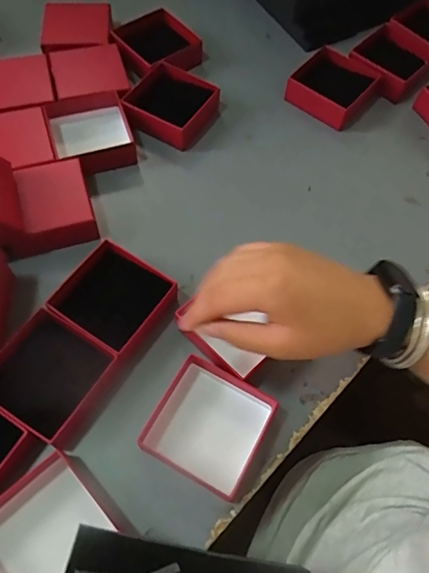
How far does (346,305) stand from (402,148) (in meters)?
0.370

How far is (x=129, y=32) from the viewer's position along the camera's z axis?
24.98 inches

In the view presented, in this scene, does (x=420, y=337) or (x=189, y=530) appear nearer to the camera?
(x=420, y=337)

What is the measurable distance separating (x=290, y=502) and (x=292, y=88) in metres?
0.487

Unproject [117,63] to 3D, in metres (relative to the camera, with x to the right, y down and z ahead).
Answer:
(-0.122, -0.279, 0.571)

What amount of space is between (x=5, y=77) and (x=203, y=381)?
1.438 ft

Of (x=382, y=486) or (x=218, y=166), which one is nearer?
(x=382, y=486)

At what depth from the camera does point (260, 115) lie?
0.589 meters

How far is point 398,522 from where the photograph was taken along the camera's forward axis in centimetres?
37.7

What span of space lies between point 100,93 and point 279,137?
0.223 metres

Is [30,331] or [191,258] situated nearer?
[30,331]

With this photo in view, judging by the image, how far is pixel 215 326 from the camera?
0.996 ft

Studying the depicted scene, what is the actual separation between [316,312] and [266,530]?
0.961 feet

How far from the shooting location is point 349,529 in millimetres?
396

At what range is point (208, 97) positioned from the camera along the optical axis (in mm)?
556

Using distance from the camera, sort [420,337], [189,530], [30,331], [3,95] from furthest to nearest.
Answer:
1. [3,95]
2. [30,331]
3. [189,530]
4. [420,337]

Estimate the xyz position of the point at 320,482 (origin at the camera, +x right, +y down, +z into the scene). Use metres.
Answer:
(0.111, 0.206, 0.477)

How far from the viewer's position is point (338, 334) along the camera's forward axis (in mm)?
286

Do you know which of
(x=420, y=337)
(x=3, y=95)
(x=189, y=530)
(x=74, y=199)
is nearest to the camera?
(x=420, y=337)

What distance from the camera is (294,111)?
23.19 inches

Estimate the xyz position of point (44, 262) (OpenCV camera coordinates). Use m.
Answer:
(-0.176, -0.025, 0.472)

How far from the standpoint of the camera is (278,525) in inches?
17.86

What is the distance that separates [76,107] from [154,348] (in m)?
0.324
